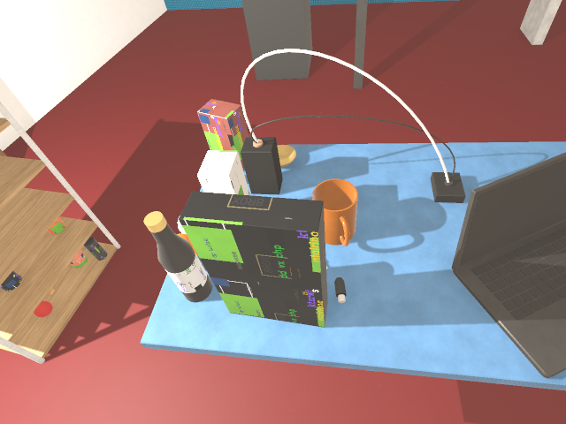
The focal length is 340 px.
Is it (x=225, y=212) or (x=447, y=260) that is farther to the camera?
(x=447, y=260)

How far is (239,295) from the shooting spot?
1.945 feet

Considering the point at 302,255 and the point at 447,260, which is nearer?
the point at 302,255

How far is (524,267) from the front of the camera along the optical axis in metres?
0.642

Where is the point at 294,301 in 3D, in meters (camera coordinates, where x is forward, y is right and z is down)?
(0.567, 0.018, 0.149)

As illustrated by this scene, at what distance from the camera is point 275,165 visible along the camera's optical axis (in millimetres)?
796

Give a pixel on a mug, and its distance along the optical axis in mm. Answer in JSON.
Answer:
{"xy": [338, 200], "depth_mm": 755}

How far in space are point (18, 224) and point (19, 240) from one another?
98mm

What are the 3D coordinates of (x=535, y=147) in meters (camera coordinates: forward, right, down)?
(0.857, 0.633, -0.161)

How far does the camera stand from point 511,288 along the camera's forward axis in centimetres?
61.9

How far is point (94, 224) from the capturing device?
1578mm

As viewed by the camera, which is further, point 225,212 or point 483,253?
point 483,253

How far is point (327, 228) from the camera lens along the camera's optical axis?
0.701 metres

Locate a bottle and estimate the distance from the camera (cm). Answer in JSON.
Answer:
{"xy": [179, 259], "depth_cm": 58.3}

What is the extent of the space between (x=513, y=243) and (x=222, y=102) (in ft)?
2.333

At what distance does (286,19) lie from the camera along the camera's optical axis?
2.306 m

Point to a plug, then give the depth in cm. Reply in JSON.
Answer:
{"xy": [340, 290], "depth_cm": 64.8}

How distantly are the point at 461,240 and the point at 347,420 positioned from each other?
0.839 meters

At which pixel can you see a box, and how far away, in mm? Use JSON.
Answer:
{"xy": [262, 253], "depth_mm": 471}

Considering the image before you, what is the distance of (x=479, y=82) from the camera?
90.72 inches

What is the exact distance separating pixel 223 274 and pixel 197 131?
195.9cm
